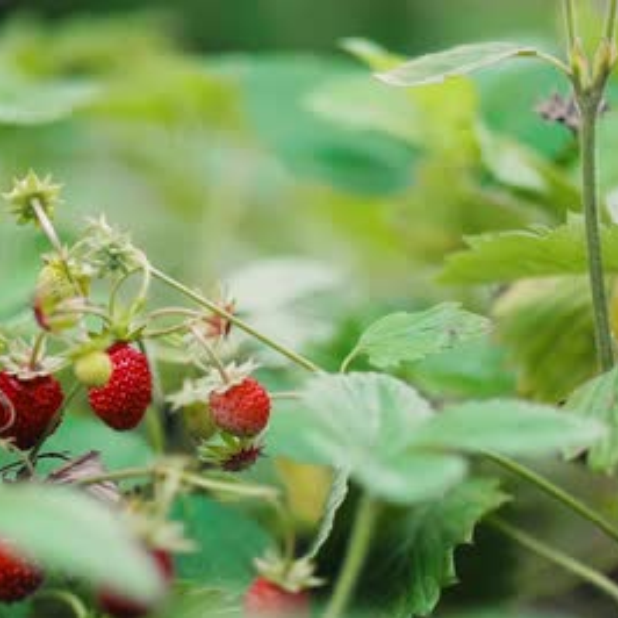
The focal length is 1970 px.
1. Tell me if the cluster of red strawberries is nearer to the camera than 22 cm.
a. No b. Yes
a
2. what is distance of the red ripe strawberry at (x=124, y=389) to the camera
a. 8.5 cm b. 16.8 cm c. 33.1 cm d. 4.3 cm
c
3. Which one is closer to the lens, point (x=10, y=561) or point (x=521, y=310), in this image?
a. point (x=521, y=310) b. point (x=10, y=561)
b
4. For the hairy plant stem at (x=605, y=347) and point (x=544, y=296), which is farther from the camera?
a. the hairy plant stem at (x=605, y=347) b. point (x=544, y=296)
b
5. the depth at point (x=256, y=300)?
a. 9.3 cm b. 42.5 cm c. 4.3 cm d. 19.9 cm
b
